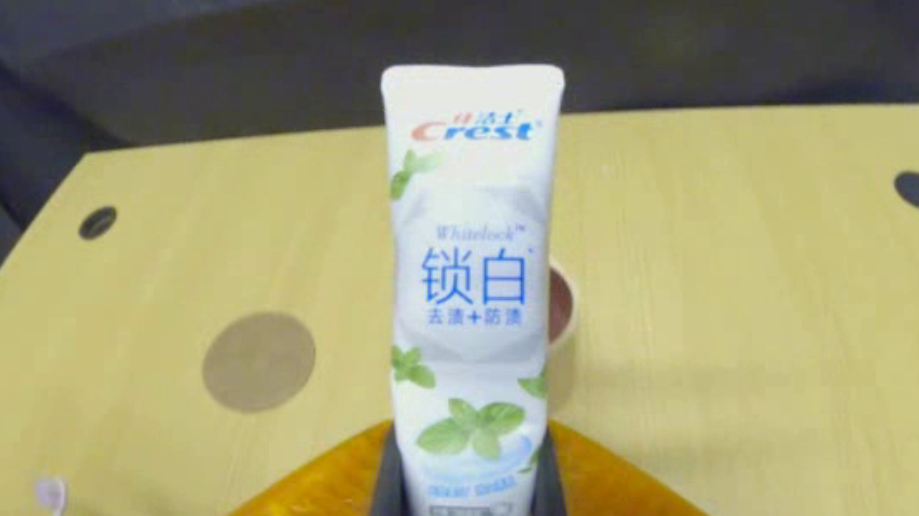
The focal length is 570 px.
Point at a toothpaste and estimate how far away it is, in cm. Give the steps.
Location: (466, 113)
Edges: (392, 338), (545, 338)
Size in pixels = 545 - 392 = 153 px
Real size ≈ 3.1 cm
Distance from the camera = focal length * real size / size in pixels = 570 * 3.1 / 153 = 11.5 cm
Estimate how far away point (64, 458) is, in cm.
27.8
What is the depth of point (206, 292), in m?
0.37
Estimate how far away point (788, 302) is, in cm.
27.5
